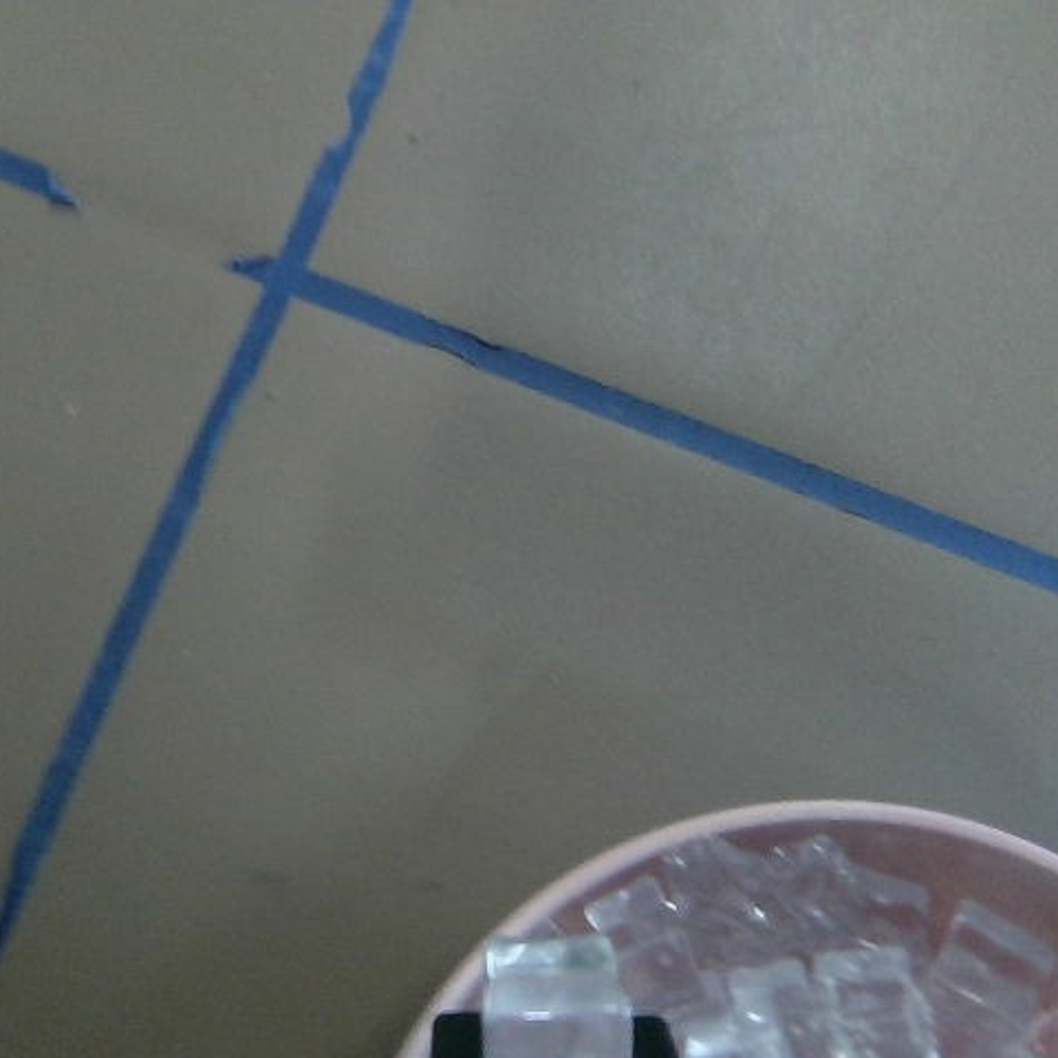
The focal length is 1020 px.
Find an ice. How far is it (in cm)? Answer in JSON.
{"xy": [556, 1003], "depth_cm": 15.7}
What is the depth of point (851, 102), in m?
0.328
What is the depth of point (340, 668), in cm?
30.9
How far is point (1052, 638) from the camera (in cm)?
30.2
